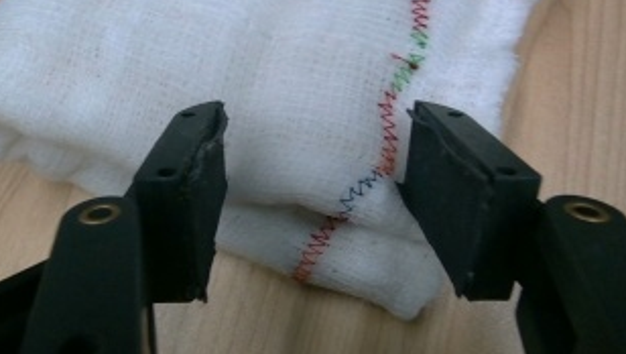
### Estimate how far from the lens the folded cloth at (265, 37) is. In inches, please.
4 in

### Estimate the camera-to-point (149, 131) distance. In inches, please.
4 in

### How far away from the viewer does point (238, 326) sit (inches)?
4 in

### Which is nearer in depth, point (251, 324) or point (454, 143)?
point (454, 143)

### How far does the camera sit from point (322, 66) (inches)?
4 in

